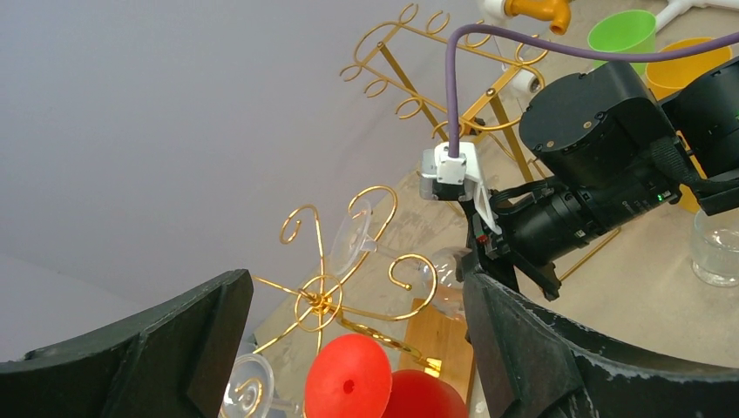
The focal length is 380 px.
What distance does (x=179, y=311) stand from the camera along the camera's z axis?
0.320ft

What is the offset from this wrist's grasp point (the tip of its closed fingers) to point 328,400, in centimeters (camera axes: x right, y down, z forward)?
(-2.7, 11.3, 12.4)

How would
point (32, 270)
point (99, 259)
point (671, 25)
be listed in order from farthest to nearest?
point (671, 25) → point (99, 259) → point (32, 270)

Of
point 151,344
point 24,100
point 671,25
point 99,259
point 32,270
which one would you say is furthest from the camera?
point 671,25

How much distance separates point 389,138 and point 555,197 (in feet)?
1.730

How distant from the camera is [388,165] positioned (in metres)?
0.806

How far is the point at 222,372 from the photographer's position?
12.0cm

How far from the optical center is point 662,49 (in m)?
0.621

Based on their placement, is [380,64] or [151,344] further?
[380,64]

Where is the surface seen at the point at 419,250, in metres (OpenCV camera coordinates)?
(0.085, 0.073, 0.716)

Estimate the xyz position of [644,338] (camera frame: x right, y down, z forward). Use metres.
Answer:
(0.342, 0.160, 0.470)

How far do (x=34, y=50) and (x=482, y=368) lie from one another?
0.611 metres

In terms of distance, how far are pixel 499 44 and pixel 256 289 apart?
2.399 ft

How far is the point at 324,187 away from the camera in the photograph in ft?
2.466

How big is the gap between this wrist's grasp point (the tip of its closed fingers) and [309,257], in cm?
68.6

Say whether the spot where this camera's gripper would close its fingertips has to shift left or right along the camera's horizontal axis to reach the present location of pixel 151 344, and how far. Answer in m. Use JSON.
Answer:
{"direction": "left", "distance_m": 0.041}

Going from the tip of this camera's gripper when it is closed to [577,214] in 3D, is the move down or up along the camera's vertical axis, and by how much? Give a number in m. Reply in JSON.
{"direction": "up", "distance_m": 0.023}

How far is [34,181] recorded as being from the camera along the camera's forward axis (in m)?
0.508

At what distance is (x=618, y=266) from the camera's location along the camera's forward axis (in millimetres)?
528

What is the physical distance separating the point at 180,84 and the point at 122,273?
33.5 cm

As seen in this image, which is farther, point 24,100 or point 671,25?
point 671,25

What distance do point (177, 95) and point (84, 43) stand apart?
117 millimetres

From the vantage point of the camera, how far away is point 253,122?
621mm

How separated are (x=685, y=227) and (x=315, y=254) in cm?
64.4

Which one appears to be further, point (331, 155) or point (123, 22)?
point (331, 155)

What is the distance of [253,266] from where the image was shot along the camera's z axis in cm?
75.5

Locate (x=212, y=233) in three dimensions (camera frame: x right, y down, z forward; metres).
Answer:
(-0.296, 0.039, 0.678)
